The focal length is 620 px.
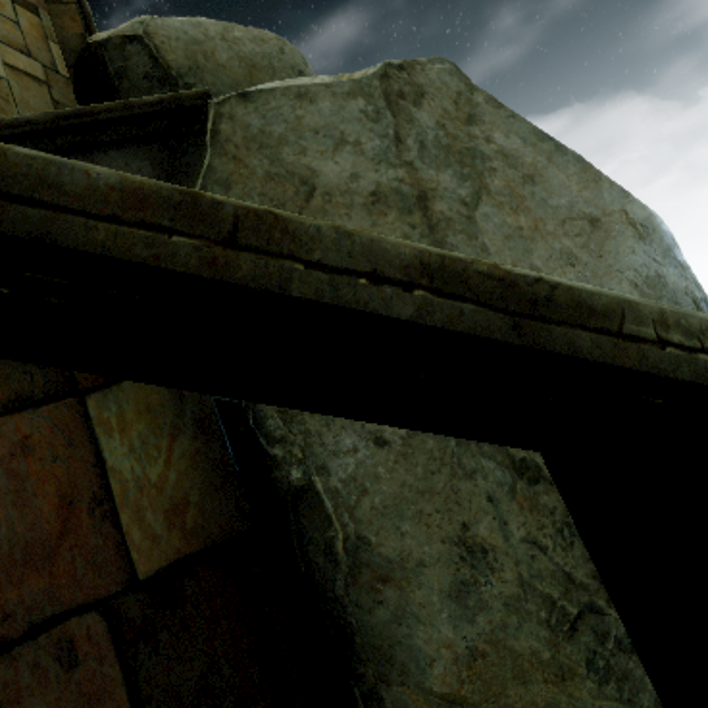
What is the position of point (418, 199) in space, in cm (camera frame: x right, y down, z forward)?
(41, -103, 408)

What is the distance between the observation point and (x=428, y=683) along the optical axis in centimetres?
359

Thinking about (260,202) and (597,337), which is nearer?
(597,337)

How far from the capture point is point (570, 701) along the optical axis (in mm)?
3772

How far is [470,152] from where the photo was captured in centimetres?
451

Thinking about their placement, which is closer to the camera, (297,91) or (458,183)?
(297,91)

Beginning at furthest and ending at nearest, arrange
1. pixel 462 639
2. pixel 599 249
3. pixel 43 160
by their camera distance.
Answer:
pixel 599 249, pixel 462 639, pixel 43 160

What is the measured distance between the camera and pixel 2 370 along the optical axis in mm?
3520

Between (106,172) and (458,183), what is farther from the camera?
(458,183)

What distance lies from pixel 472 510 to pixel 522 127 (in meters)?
2.84

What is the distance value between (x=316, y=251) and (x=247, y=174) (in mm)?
2795

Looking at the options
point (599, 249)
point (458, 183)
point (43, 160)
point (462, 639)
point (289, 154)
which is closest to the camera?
point (43, 160)

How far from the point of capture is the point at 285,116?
398 centimetres

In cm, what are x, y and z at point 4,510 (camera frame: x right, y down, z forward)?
(-200, 89, 338)

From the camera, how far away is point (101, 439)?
145 inches

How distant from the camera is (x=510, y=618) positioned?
3.75 metres

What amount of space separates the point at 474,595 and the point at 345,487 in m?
0.89

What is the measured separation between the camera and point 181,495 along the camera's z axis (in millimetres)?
3820

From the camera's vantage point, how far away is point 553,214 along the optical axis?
15.0 ft

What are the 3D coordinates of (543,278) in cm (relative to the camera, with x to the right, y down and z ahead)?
(43, -19, 153)

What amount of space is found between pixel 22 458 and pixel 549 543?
3065mm

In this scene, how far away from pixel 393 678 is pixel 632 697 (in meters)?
1.33

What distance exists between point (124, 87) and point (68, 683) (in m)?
4.46
